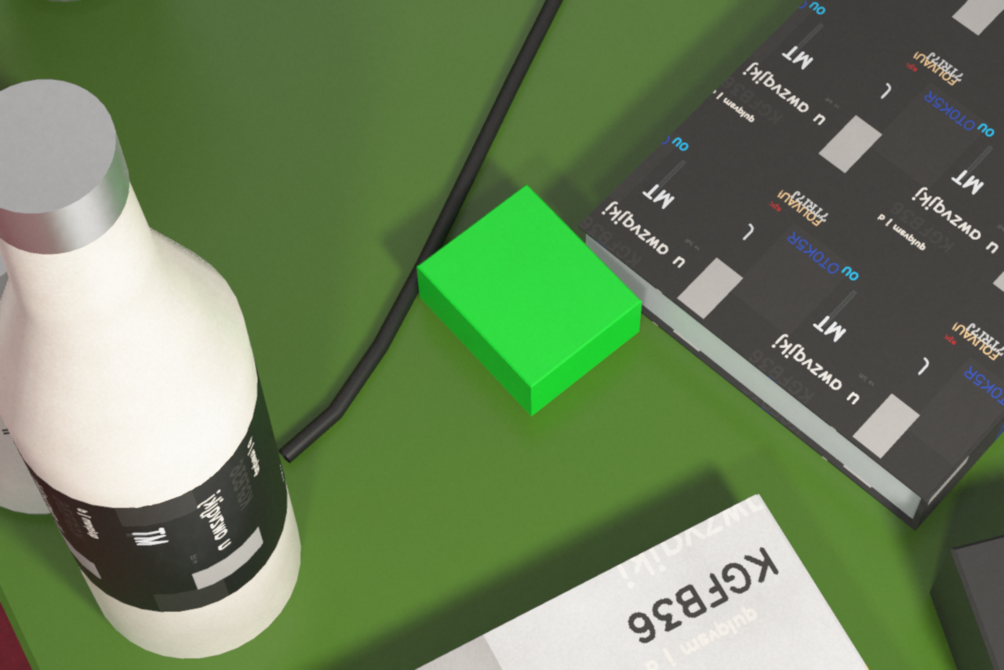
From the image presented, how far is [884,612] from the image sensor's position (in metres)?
0.65

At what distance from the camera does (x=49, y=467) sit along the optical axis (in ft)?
1.74

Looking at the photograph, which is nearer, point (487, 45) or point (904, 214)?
point (904, 214)

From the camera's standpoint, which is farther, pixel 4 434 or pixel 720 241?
pixel 720 241

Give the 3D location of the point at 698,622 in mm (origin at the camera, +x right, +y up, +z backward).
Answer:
(53, -77, -624)

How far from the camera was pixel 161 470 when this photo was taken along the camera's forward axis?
20.81 inches

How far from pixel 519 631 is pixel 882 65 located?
209 millimetres

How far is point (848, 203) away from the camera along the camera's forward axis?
2.232 feet

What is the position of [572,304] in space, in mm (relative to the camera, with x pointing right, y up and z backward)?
(20, 9, -669)

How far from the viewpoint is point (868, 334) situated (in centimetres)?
66.2

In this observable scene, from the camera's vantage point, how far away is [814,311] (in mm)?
665

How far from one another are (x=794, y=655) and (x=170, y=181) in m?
0.24

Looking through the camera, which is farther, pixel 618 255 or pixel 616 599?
pixel 618 255

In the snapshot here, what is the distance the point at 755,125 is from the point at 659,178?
0.112ft

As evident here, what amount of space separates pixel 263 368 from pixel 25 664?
3.242ft

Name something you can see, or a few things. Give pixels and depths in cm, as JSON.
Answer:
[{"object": "block", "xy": [529, 299], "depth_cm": 67.0}]

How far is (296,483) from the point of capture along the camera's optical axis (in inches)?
26.35

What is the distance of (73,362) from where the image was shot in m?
0.50
